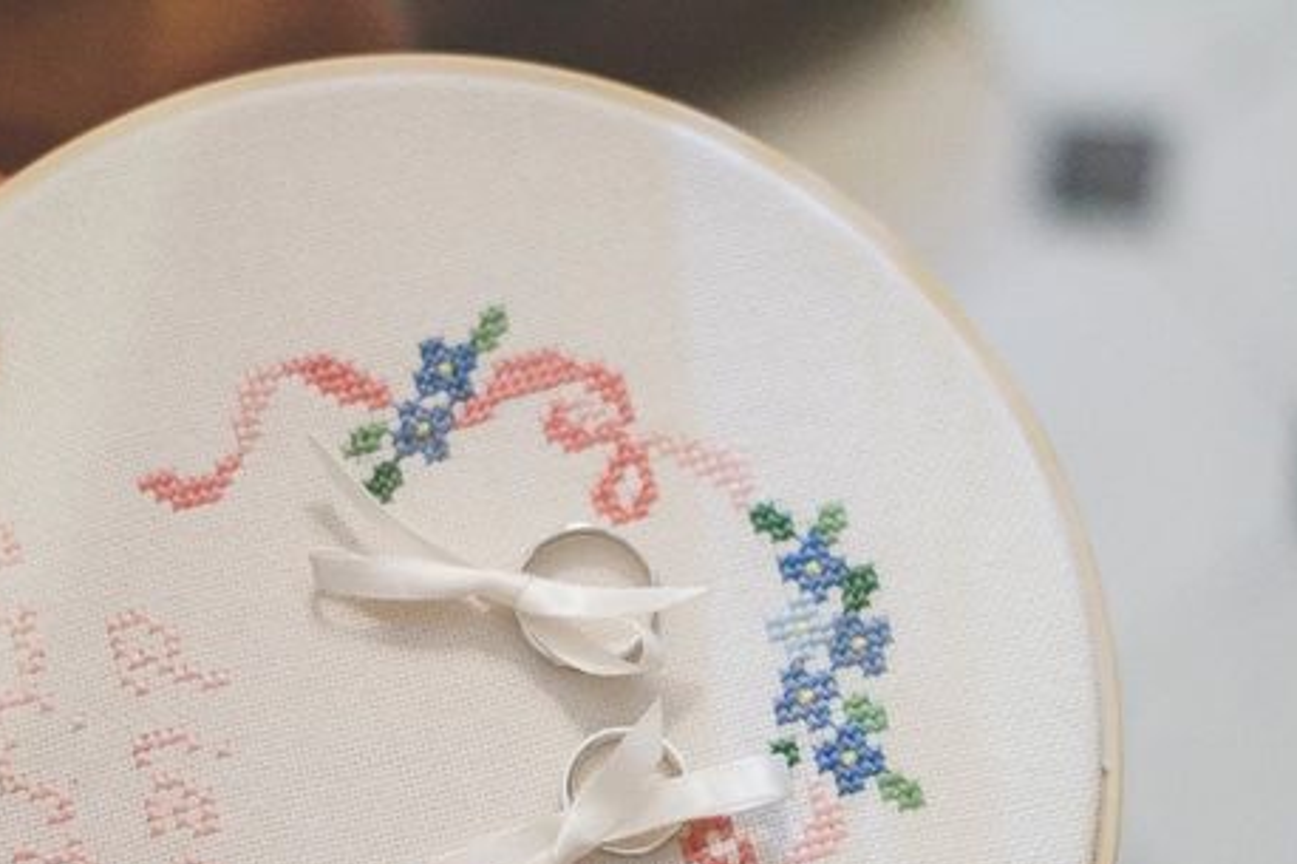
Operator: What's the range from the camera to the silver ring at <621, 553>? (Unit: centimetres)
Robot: 40.2 cm
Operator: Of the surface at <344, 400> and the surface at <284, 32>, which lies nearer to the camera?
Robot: the surface at <344, 400>
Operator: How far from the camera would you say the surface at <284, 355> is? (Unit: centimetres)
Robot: 40.6 cm
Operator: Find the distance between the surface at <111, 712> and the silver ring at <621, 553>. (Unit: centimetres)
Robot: 7.8 cm
